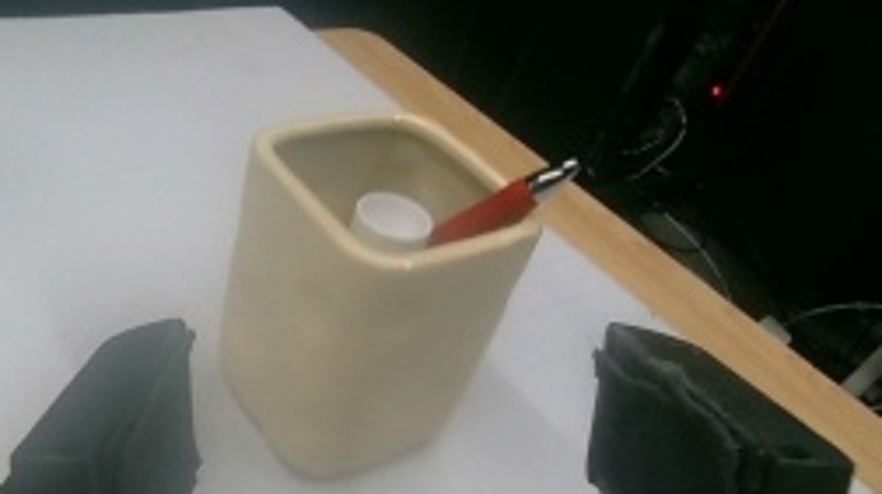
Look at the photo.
<question>0.06m of clearance, enough for the cup at pixel x=358, y=306?</question>
<answer>No.</answer>
<question>What's the overall length of the cup at pixel x=358, y=306? Tell me briefly.</question>
<answer>It's about 0.133m long.</answer>
<question>The red pen at pixel x=495, y=204 from the cup at pixel x=358, y=306, distance? Tell me briefly.</question>
<answer>Estimated: 0.061m.</answer>
